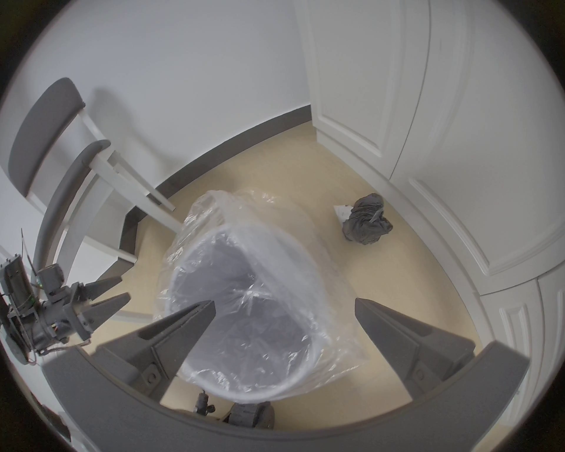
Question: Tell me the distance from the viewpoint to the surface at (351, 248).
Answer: 39.7 cm.

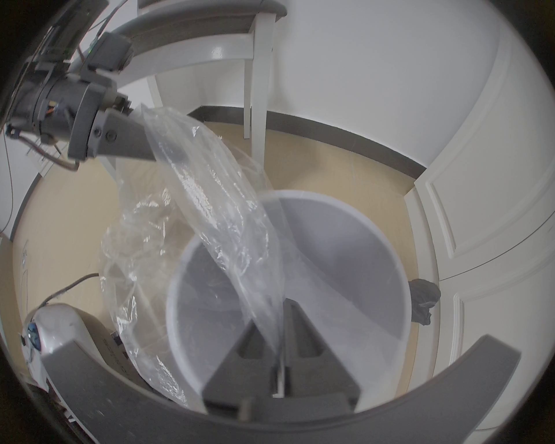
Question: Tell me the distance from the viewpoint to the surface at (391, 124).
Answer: 47.7 cm.

